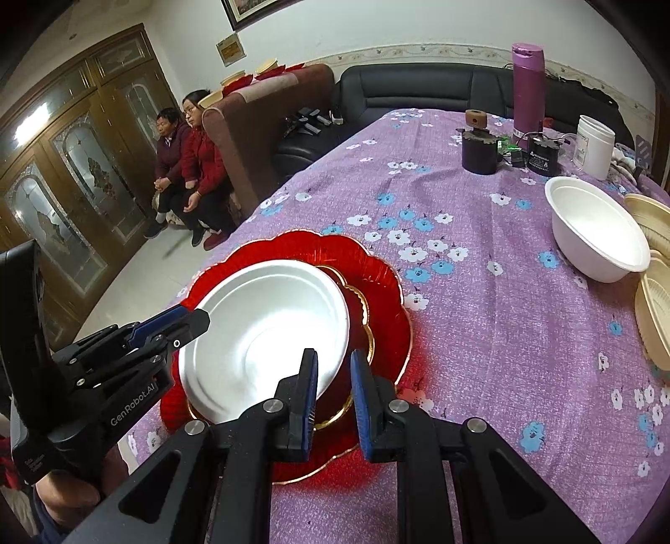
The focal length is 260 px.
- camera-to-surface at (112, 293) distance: 1954 millimetres
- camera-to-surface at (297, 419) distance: 74 millimetres
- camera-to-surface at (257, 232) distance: 310 millimetres
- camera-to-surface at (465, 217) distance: 254 millimetres
